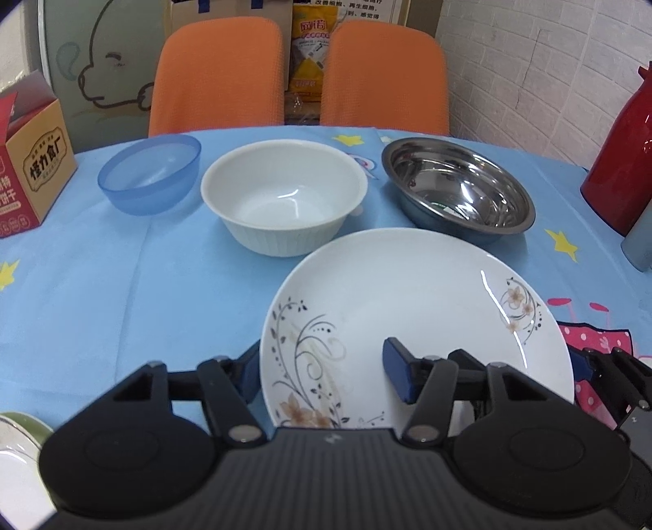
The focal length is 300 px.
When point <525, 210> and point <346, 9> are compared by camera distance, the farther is point <346, 9>.
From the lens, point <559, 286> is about 228 millimetres away.
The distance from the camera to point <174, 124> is 655 millimetres.
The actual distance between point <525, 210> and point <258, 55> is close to 692 millimetres.
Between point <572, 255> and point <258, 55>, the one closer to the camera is point <572, 255>.
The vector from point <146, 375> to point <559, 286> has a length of 307 millimetres.
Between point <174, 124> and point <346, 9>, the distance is 804 millimetres.
